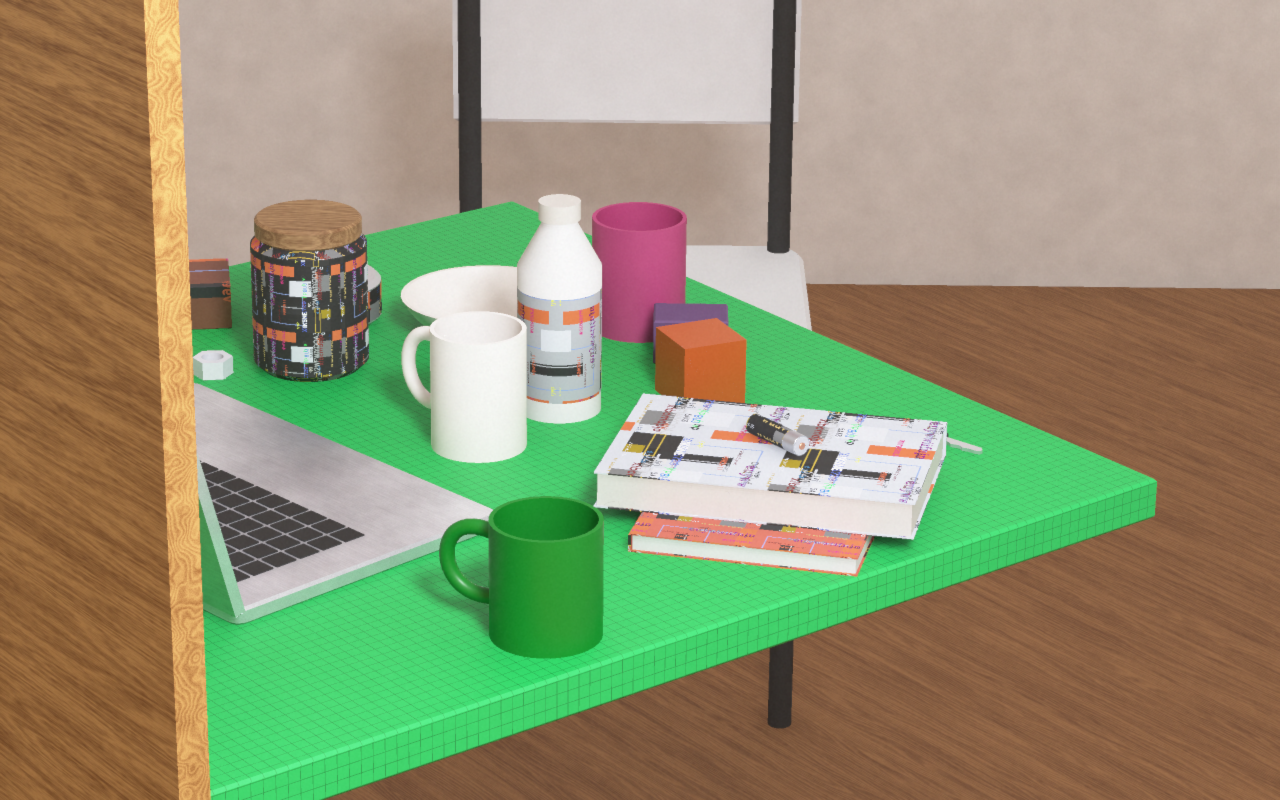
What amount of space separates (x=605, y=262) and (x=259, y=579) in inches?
20.50

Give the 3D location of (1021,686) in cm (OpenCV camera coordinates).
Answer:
(46.2, 34.7, 415.0)

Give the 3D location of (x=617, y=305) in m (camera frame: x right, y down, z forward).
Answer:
(-0.017, -0.072, 2.594)

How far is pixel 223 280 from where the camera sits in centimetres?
261.7

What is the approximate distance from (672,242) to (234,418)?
14.77 inches

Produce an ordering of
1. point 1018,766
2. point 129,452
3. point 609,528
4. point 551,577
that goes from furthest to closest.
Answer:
point 1018,766
point 609,528
point 551,577
point 129,452

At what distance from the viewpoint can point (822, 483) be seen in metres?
2.253

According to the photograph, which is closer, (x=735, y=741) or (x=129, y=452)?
(x=129, y=452)

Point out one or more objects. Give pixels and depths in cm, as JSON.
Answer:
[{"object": "battery", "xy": [777, 434], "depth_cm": 230.2}, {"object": "bottle", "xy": [561, 315], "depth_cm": 241.7}]

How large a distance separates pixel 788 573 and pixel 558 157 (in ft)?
10.646

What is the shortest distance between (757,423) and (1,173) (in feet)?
2.019

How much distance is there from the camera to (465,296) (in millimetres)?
2657

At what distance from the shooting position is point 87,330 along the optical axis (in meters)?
1.865

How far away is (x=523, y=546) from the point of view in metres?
2.067

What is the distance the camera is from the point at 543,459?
2385 millimetres

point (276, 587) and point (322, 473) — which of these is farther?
point (322, 473)

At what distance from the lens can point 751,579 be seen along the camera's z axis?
2.203 metres

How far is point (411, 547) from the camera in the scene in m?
2.218
